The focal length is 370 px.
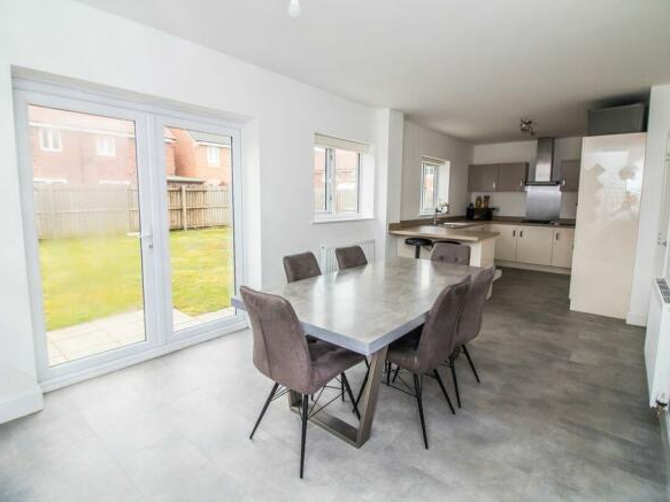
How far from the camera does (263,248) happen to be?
3709mm

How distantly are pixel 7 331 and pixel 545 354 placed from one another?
158 inches

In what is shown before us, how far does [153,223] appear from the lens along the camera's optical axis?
3.05m

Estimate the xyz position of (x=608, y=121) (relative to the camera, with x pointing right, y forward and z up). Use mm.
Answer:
(3167, 4236, 1504)

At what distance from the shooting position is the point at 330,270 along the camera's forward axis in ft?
14.7

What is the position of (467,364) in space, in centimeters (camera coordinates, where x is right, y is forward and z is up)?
(110, 306, -95)

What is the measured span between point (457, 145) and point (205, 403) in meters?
6.78

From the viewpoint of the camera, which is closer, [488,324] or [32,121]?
[32,121]

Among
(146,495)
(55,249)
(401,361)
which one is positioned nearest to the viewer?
(146,495)

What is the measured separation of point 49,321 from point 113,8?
86.4 inches

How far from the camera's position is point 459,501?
1.65m

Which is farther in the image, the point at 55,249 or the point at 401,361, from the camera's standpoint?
the point at 55,249

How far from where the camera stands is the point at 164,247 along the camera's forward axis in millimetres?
3147

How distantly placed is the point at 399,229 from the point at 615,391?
10.3 feet

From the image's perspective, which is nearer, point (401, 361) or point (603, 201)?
point (401, 361)

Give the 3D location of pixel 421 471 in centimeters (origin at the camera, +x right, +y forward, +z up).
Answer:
(43, 184, -111)

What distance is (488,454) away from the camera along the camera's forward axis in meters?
1.96

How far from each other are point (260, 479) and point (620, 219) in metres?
4.49

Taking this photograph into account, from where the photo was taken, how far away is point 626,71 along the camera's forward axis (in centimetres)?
343

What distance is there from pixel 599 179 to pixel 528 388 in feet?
9.45

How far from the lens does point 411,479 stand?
1.78m

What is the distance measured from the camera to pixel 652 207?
12.9 feet

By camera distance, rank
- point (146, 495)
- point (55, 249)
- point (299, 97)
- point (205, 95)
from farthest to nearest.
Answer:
point (299, 97) → point (205, 95) → point (55, 249) → point (146, 495)
